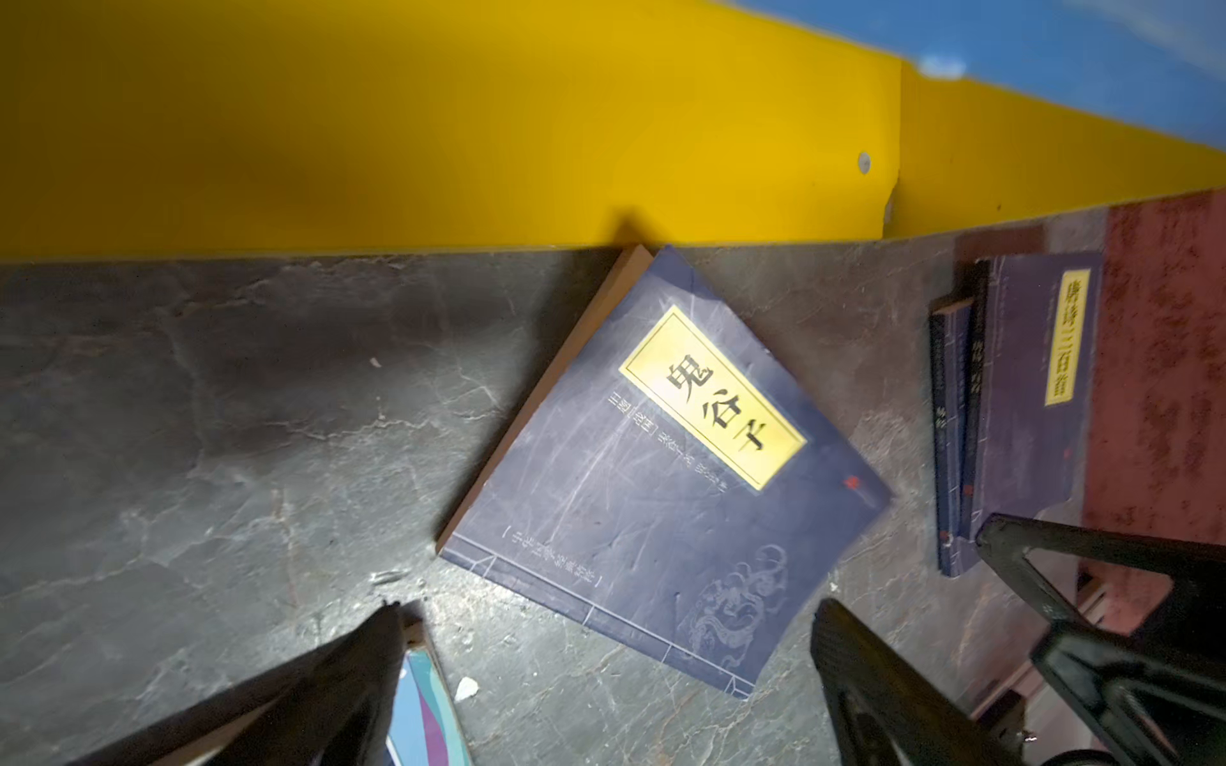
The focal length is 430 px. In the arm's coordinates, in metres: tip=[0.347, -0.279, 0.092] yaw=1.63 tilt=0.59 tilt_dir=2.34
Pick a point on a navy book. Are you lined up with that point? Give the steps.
Navy book: pixel (663, 477)
Spot straight below the gripper: (515, 511)
Offset right in the image ≈ 0.059 m
Offset up in the image ≈ 0.005 m
Image right, in the arm's axes = (cos(yaw), sin(yaw)) = (cos(1.63), sin(1.63)) = (-0.059, 0.998)
Image up, in the arm's axes = (-sin(yaw), cos(yaw)) = (-0.998, -0.059)
Move = offset right × image right + offset up × image up = 0.059 × (-0.059, 0.998) + 0.005 × (-0.998, -0.059) = (-0.008, 0.059) m
Target = tip + move = (0.347, -0.279) + (-0.008, 0.059) = (0.339, -0.220) m
Distance to move = √((-0.008)² + 0.059²) = 0.060 m
Lined up (within 0.02 m)? 0.060 ≥ 0.02, so no
